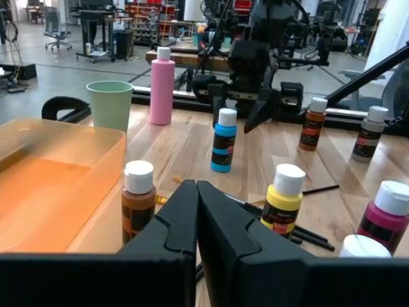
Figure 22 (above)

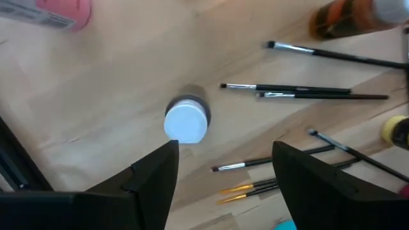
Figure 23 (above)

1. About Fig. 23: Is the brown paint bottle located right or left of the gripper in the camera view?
Right
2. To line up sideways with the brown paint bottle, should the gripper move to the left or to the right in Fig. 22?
Left
